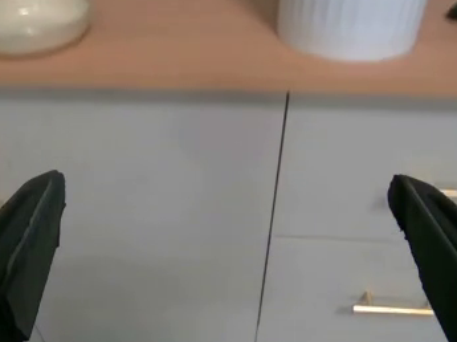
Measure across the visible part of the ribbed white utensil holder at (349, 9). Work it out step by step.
True size: about 13.3 cm
Opposite edges: (280, 9), (424, 9)
Apparent size = 424 - 280 = 144 px
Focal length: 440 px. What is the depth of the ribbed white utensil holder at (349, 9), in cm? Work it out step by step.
Distance from the camera = focal length * true size / apparent size = 440 * 13.3 / 144 = 40.6 cm
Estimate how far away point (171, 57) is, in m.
0.422
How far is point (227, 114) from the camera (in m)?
0.439
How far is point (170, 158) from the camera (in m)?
0.487
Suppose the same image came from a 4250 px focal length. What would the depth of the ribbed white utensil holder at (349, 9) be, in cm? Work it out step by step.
Distance from the camera = focal length * true size / apparent size = 4250 * 13.3 / 144 = 392.5 cm
